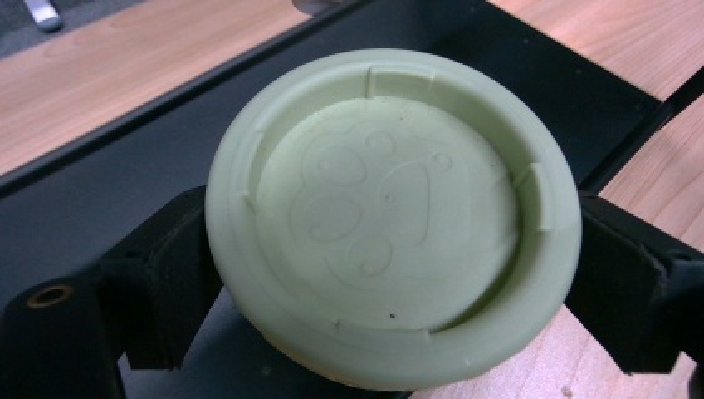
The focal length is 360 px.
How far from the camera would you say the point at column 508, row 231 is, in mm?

Maybe 80 mm.

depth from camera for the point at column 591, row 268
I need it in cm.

The camera is 7.8 cm from the point at column 591, row 268.

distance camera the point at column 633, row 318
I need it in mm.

The point at column 633, row 318 sits about 67 mm away.

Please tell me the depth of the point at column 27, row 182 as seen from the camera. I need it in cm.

18.4 cm.

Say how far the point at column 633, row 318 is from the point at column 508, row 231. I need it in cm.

It comes to 2.7 cm.

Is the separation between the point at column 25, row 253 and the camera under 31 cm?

Yes.

